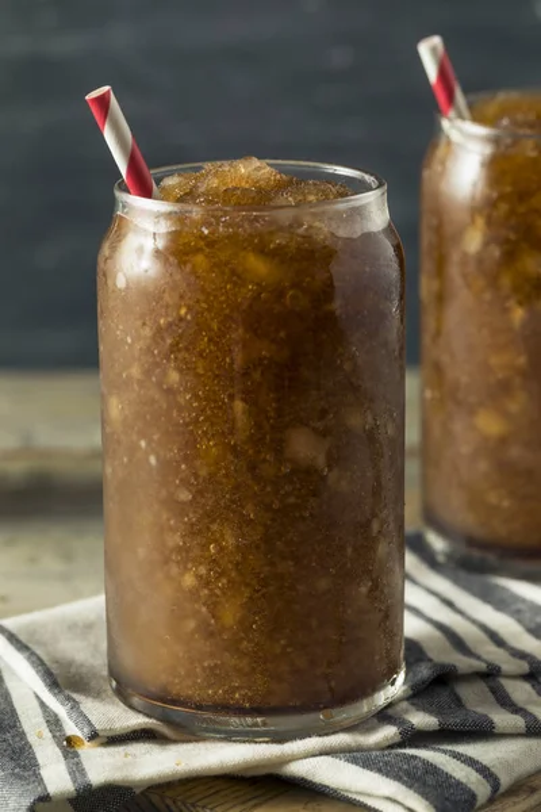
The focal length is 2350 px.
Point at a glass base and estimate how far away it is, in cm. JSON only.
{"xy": [264, 720], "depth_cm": 58.6}
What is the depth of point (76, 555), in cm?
74.0
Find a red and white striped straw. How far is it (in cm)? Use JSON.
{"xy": [122, 142], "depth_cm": 57.8}
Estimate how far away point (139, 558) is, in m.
0.592
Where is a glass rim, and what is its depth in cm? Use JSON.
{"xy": [260, 210], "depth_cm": 56.2}
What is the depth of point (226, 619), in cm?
58.1
